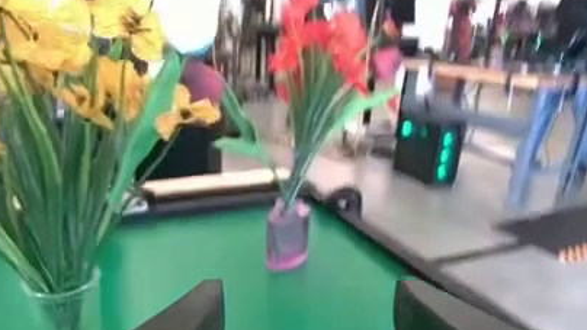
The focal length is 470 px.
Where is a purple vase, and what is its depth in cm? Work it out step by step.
Location: (288, 221)
Edge pixels: (285, 269), (289, 208)
Span in the image = √((289 − 285)² + (269 − 208)²) = 61 px
True span ≈ 8.0 cm
Depth = focal length × true span ÷ span in the image = 470 × 8.0 ÷ 61 = 61.6 cm
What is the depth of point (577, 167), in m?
3.471
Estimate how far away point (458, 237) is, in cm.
267.5
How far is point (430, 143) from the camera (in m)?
3.428
